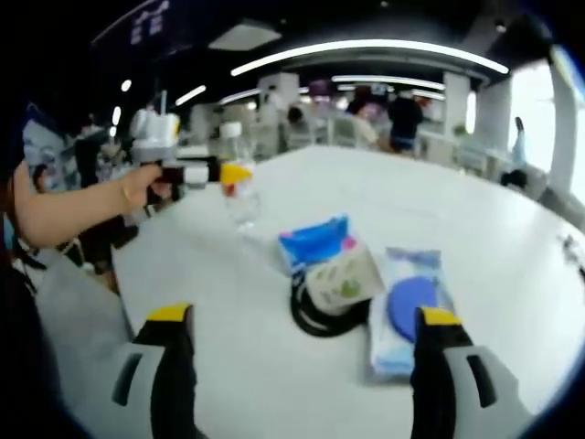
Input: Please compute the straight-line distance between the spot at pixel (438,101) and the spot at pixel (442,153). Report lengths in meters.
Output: 2.847 m
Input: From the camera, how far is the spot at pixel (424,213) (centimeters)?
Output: 41.3 cm
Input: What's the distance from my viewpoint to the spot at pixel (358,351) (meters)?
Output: 0.178 m
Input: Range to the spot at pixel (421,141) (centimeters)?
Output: 234.6 cm
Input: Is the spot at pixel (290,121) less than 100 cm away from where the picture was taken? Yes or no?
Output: No
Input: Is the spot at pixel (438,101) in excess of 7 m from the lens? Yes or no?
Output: No
